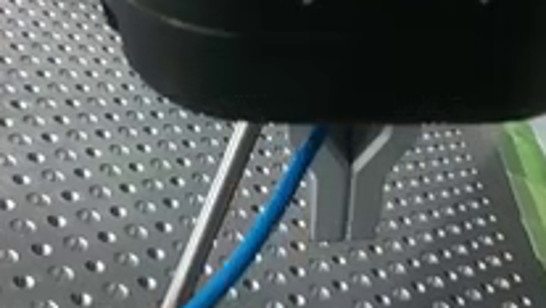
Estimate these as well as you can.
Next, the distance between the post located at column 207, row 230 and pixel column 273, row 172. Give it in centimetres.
16.7cm
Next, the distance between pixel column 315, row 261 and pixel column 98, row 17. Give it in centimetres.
24.1cm
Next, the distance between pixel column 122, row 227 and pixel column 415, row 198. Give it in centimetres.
19.2cm
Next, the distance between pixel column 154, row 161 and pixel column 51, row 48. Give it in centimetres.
11.0cm
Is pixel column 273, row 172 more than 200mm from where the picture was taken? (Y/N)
Y
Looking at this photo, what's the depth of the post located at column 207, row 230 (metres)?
0.247m
